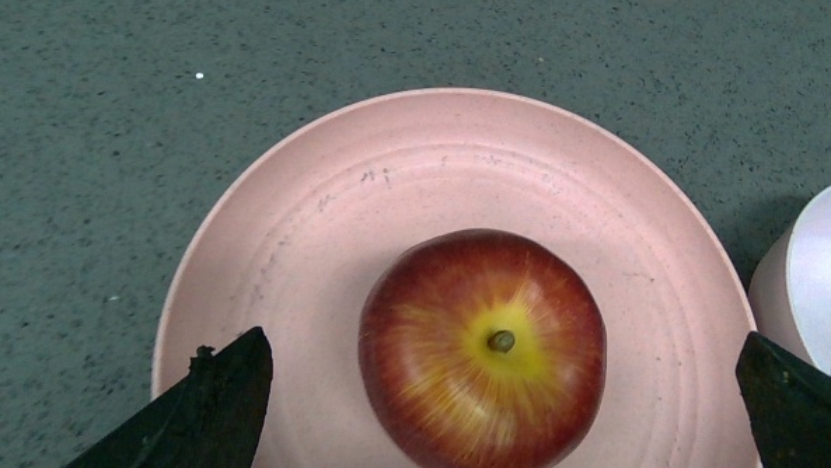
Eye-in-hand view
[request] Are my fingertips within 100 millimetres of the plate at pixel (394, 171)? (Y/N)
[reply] N.
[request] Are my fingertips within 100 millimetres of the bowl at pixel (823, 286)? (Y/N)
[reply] N.
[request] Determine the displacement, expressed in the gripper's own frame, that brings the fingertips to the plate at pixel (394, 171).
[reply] 33 millimetres left; 26 millimetres down; 149 millimetres forward.
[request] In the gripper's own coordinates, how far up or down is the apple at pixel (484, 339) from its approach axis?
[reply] 32 millimetres down.
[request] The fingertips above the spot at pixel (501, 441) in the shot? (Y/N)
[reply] Y.
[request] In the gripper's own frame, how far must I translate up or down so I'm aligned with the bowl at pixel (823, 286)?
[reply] 78 millimetres down.
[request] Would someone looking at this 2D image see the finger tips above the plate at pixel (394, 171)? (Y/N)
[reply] N.
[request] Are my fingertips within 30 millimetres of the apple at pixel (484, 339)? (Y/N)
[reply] N.
